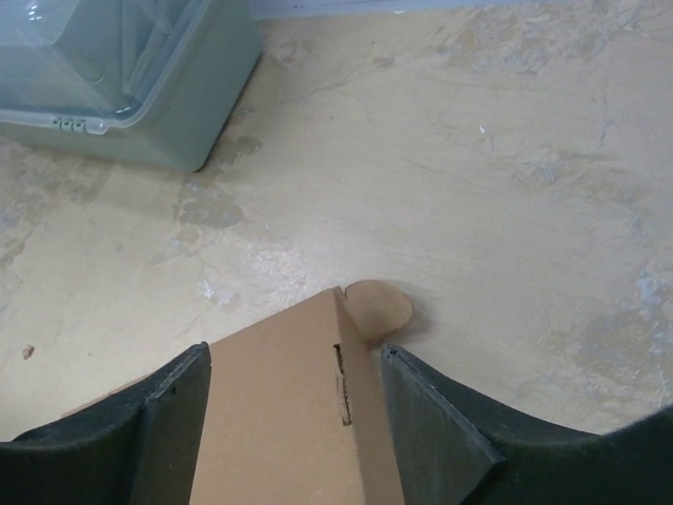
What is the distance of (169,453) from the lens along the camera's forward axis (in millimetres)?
95

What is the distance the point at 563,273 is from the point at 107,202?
484 millimetres

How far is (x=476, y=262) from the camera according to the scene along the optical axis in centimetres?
35.1

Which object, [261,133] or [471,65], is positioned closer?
[471,65]

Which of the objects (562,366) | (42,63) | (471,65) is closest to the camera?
(562,366)

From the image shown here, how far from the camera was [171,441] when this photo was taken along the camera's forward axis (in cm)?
9.6

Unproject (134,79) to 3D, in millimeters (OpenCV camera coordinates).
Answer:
(-175, -149, 381)

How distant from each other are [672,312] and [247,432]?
0.27 m

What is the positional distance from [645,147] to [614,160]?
0.069ft

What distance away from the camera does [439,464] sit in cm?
8.7

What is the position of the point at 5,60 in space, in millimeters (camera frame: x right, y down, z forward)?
(-292, -170, 379)

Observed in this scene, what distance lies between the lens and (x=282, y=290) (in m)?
0.40

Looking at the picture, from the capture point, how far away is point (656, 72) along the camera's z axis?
14.39 inches

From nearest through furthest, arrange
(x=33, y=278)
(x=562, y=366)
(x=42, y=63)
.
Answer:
(x=562, y=366) → (x=42, y=63) → (x=33, y=278)

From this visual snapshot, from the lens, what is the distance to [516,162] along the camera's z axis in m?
0.37

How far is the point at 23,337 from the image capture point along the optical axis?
48.9 cm

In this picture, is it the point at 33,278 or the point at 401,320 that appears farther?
the point at 33,278

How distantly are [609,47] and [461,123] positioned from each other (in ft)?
0.42

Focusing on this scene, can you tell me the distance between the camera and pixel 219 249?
0.44m

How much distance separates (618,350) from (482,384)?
8.5cm

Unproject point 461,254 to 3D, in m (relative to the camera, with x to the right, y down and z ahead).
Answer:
(0.094, 0.001, 0.358)

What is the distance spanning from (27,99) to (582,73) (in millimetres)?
515

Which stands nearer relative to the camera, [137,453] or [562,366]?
[137,453]
